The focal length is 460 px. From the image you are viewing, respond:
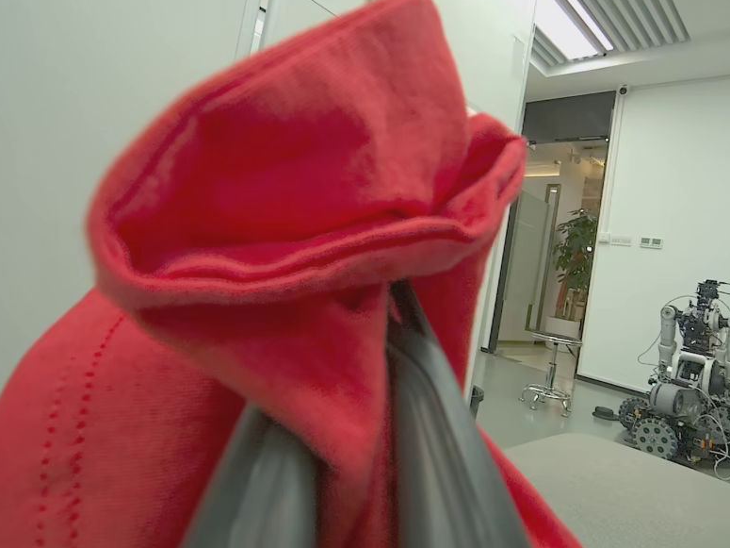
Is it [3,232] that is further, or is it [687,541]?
[687,541]

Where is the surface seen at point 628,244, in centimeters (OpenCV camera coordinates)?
(219.5, -24.8, 390.6)

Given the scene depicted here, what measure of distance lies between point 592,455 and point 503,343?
3707 mm

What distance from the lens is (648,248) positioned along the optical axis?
3.80m

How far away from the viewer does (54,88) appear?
0.62 m

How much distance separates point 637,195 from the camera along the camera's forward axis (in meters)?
3.90

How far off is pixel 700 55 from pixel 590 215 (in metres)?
1.48

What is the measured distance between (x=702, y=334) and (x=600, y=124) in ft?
7.76

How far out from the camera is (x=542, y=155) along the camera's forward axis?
459.3cm

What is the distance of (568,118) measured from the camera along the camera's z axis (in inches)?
174.47

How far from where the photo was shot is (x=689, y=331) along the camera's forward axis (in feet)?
8.67

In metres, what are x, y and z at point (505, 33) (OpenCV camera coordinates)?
(0.450, -0.769, 1.434)

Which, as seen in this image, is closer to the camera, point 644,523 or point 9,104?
point 9,104

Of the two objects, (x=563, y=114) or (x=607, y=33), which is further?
(x=563, y=114)

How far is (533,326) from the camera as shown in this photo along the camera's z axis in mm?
4551

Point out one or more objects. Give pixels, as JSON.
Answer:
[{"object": "red fabric", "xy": [294, 226]}]

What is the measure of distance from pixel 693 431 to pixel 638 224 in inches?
76.09

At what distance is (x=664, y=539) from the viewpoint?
735mm
